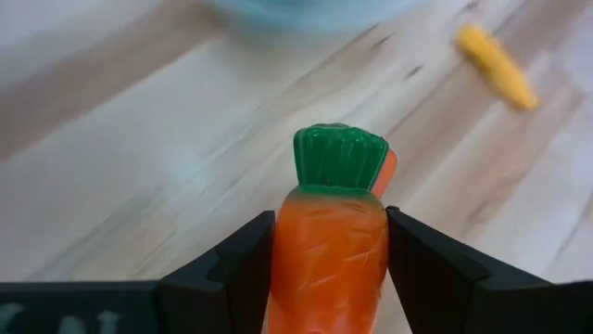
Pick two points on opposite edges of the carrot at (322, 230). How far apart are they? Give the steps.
True size ≈ 3.4 cm
Edge pixels: (276, 226), (387, 236)
Apparent size = √((387 − 276)² + (236 − 226)²) = 111 px
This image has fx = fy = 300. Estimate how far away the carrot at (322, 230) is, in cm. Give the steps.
Depth = focal length × true size ÷ apparent size = 300 × 3.4 ÷ 111 = 9.2 cm
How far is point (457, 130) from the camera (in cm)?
17.9
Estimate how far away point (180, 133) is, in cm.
14.1
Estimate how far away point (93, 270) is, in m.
0.121
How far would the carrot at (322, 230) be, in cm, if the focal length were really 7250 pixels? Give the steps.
Depth = focal length × true size ÷ apparent size = 7250 × 3.4 ÷ 111 = 222.1 cm
